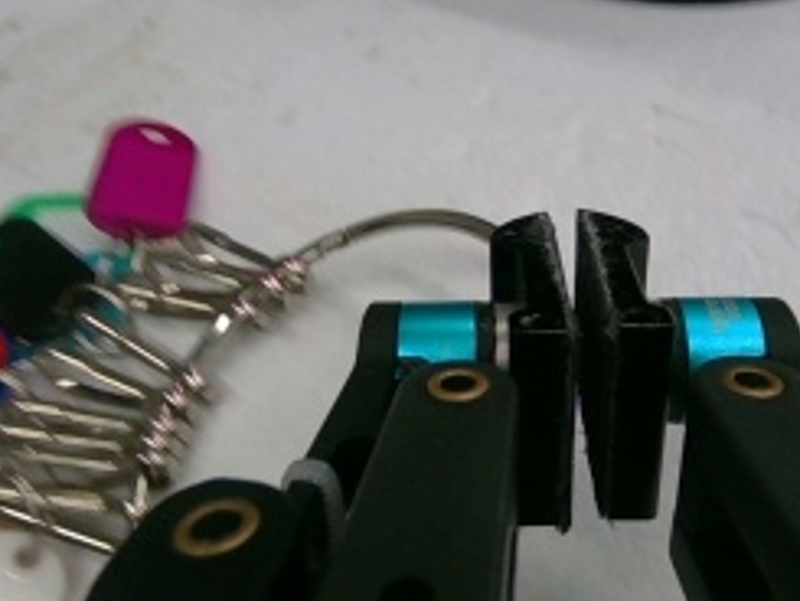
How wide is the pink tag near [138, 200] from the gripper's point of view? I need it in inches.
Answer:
0.9 inches.
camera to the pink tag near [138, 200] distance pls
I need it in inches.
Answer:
6.6 inches.
